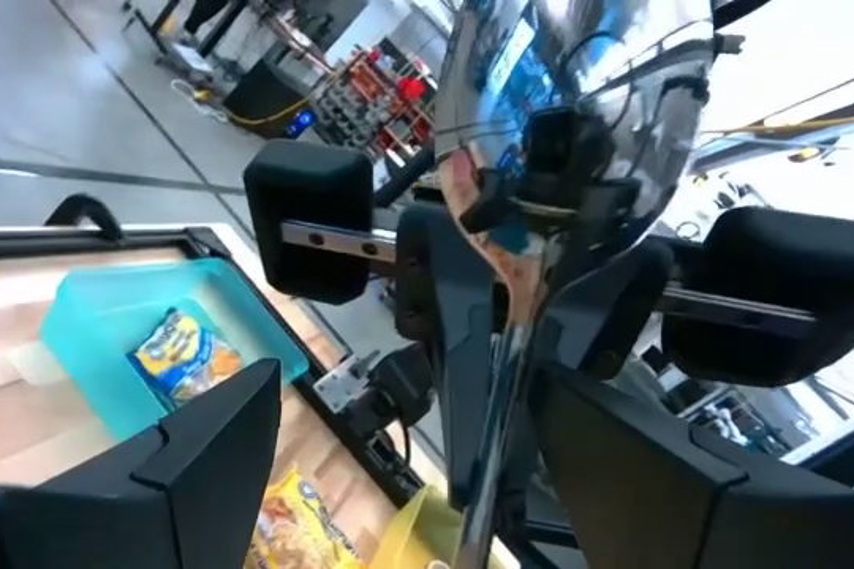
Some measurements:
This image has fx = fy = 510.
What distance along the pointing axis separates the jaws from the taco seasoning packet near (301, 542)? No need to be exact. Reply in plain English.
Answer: 259mm forward.
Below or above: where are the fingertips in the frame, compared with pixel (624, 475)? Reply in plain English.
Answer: The fingertips appear above pixel (624, 475) in the frame.
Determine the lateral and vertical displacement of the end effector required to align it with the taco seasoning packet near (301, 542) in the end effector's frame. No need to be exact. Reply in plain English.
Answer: Move 68mm to the left and 318mm down.
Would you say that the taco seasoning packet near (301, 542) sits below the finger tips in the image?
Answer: Yes.
